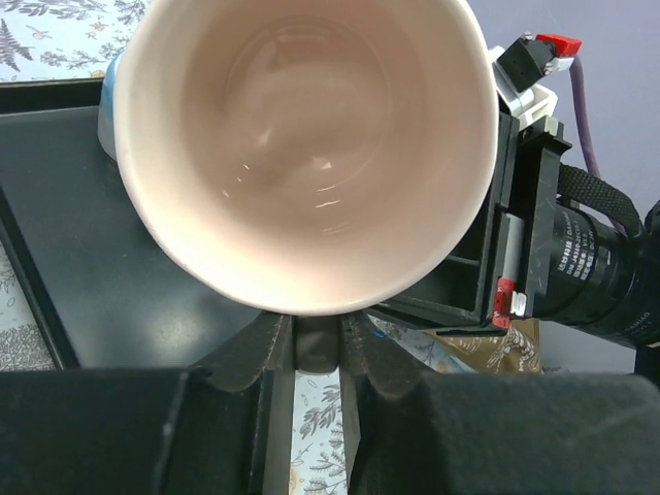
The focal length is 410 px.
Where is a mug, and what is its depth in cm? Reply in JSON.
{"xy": [307, 141], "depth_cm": 14.7}
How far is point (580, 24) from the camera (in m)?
0.512
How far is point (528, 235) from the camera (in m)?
0.167
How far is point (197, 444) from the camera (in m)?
0.038
